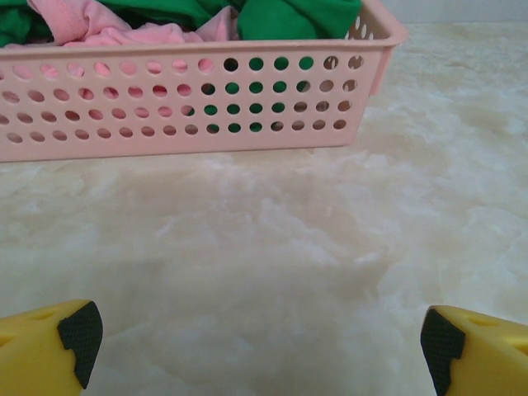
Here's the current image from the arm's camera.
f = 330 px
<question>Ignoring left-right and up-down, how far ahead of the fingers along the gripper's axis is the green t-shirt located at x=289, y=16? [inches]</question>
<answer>approx. 6.9 inches</answer>
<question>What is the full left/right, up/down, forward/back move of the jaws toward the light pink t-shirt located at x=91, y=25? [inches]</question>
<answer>4.7 inches to the left / 3.3 inches up / 7.4 inches forward</answer>
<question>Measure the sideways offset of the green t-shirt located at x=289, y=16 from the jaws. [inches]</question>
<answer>0.7 inches to the right</answer>
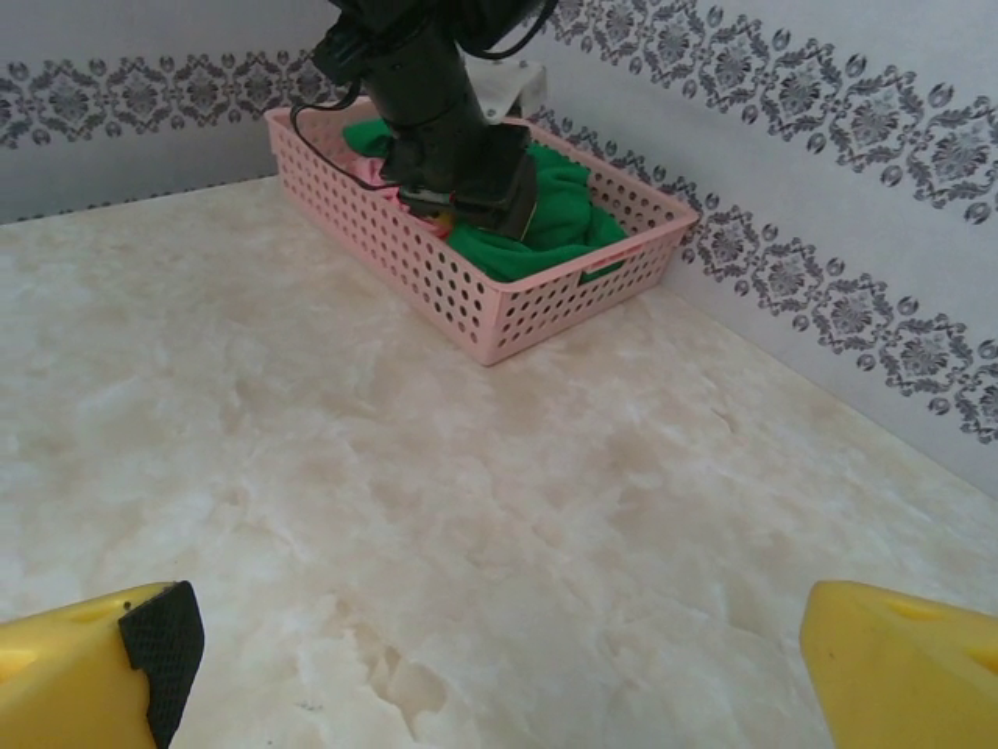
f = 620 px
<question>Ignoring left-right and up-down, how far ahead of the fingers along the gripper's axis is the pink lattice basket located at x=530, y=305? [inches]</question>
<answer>approx. 14.1 inches</answer>
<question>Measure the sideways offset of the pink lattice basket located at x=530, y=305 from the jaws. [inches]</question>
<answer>0.9 inches to the right</answer>
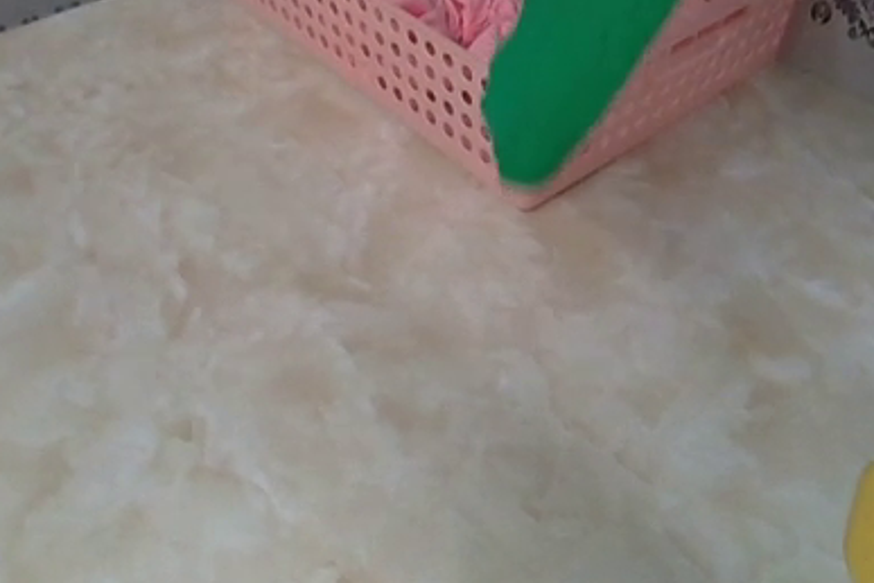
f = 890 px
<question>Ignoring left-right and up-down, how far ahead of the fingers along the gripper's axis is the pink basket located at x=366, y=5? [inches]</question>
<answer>approx. 16.7 inches</answer>
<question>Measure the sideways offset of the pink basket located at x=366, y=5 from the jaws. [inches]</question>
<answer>0.9 inches to the left</answer>
